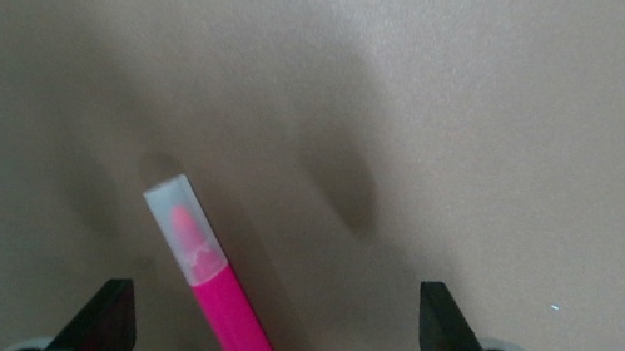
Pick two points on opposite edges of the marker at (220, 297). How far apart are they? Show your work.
Physical span ≈ 1.6 cm
Opposite edges: (201, 307), (241, 287)
Span in pixels = √((241 - 201)² + (307 - 287)²) = 45 px
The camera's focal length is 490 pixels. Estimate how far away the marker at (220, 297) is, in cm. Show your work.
Depth = focal length × physical span / span in pixels = 490 × 1.6 / 45 = 17.4 cm
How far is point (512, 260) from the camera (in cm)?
17.2
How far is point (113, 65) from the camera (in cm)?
16.7
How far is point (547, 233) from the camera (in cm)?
17.0
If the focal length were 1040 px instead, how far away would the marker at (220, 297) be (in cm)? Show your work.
Depth = focal length × physical span / span in pixels = 1040 × 1.6 / 45 = 37.0 cm
